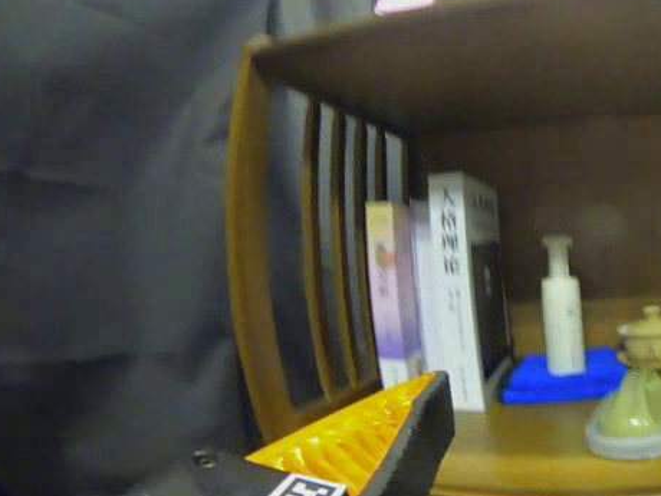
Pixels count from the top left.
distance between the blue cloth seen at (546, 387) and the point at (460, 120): 374 mm
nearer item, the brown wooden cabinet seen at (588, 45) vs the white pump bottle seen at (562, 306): the brown wooden cabinet
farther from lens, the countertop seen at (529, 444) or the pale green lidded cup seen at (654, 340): the pale green lidded cup
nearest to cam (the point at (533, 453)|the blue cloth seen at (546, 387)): the point at (533, 453)
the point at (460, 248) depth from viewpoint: 417 mm
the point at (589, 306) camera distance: 519 mm
